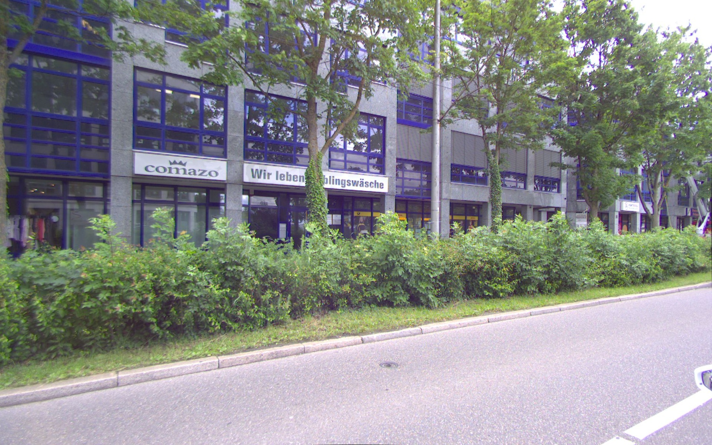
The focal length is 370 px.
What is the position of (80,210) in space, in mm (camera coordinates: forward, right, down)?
(14035, -10708, -540)

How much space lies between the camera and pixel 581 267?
370 inches

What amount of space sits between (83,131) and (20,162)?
6.48 ft

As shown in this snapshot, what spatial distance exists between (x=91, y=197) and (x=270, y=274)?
42.1 feet

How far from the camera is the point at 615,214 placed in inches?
1387

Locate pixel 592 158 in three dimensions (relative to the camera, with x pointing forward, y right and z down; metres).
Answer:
(18.57, 11.89, -3.28)

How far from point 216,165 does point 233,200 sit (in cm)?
142

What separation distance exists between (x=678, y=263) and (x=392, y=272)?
1156cm

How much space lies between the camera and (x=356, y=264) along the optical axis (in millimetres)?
6466

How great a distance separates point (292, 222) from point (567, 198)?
78.5ft

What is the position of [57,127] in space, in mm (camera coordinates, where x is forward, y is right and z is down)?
(12025, -9921, -3087)

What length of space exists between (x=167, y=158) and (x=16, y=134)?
4.28 meters

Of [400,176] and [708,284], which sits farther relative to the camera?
[400,176]

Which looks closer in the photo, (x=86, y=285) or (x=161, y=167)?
(x=86, y=285)

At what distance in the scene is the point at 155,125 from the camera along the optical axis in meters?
13.1

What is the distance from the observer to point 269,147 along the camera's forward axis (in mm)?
15180

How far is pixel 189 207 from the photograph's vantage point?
16.3 meters

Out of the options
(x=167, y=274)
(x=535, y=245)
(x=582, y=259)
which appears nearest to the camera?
(x=167, y=274)

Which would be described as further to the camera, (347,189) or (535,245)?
(347,189)

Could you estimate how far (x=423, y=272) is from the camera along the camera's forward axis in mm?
6567

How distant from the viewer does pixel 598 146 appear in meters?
21.2

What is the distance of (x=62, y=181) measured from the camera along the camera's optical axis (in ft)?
44.9

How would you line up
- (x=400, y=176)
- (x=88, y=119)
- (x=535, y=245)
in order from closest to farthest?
(x=535, y=245) → (x=88, y=119) → (x=400, y=176)
